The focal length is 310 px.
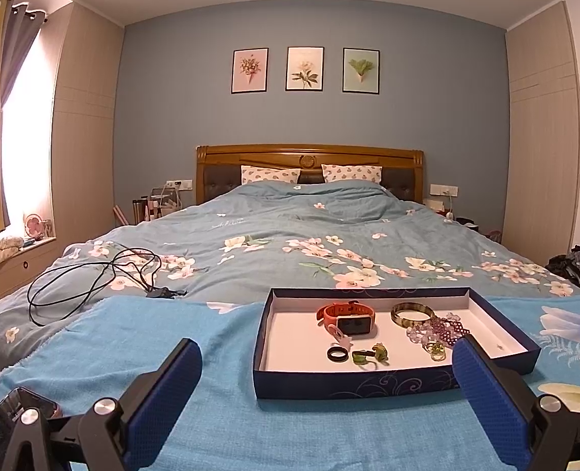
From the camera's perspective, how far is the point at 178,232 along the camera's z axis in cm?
120.5

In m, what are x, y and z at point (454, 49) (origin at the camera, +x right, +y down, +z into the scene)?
(1.349, -1.640, 2.066)

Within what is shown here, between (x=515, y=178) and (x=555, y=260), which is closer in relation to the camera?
(x=555, y=260)

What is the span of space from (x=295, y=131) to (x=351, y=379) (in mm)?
2340

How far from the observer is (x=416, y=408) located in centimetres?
22.5

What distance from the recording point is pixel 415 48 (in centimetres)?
211.7

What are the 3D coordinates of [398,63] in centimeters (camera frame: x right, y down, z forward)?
(83.7, -142.3, 216.7)

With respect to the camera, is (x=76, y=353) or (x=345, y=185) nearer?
(x=76, y=353)

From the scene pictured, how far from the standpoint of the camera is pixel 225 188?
240.5cm

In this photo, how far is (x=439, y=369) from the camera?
0.779 feet

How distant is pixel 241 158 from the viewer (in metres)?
2.376

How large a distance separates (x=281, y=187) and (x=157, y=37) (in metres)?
1.944

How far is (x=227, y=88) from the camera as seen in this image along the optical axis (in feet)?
7.727

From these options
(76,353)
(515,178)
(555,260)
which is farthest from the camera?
(515,178)

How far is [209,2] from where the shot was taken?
7.004 ft

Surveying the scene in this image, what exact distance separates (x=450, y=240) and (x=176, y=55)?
102.95 inches

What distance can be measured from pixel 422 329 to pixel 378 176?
1.978m
